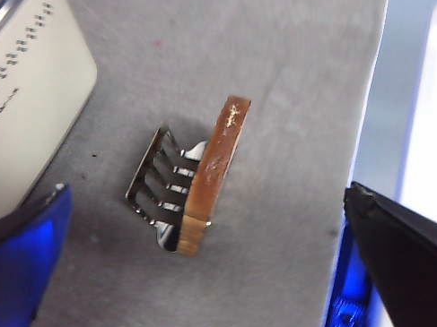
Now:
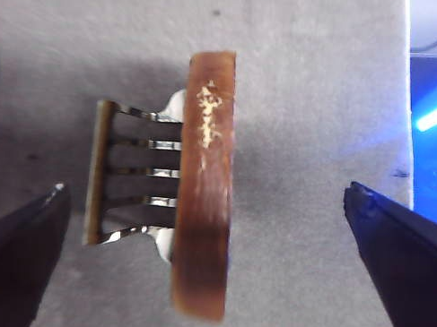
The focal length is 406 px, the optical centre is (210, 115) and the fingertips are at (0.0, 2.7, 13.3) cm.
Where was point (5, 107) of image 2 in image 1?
[89, 121]
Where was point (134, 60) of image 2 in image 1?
[180, 116]
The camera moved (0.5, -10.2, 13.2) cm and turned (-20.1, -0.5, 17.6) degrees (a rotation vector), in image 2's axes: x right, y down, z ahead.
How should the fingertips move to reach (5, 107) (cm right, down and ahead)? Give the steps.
Same point in image 1: (89, 121)
Lens distortion: small
With the camera's turn undone = (89, 121) rotated by (20.1, 0.5, -17.6) degrees = (73, 14)
Disparity in y = 14 - 107 = -93 px
Pixels from centre = 14 - 115 = -101 px
Depth = (focal length · move down - pixels from centre · move ahead) / disparity = (406 · (-10.2) - (-101) · 13.2) / (-93) = (-4141.2 - (-1333.2)) / (-93) = -2808 / (-93) = 30.2 cm
Right of the camera ≈ -15.1 cm
Down from the camera ≈ -0.5 cm
From the fingertips = (right, down, depth) - fingertips = (-15.1, -0.5, 30.2) - (0.0, 2.7, 13.3) = (-15.1, -3.2, 16.9) cm
Between the fingers? no
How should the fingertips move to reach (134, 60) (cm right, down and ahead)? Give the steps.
Same point in image 1: (180, 116)
Lens distortion: small
With the camera's turn undone = (180, 116) rotated by (20.1, 0.5, -17.6) degrees = (161, -21)
Disparity in y = -21 - 60 = -81 px
Pixels from centre = -21 - 115 = -136 px
Depth = (focal length · move down - pixels from centre · move ahead) / disparity = (406 · (-10.2) - (-136) · 13.2) / (-81) = (-4141.2 - (-1795.2)) / (-81) = -2346 / (-81) = 29.0 cm
Right of the camera = (x - centre x) · depth / focal length = (134 - 210) · 29.0 / 406 = -5.4 cm
Down from the camera = (y - centre y) · depth / focal length = (60 - 115) · 29.0 / 406 = -3.9 cm
From the fingertips = (right, down, depth) - fingertips = (-5.4, -3.9, 29.0) - (0.0, 2.7, 13.3) = (-5.4, -6.6, 15.7) cm
Between the fingers? no
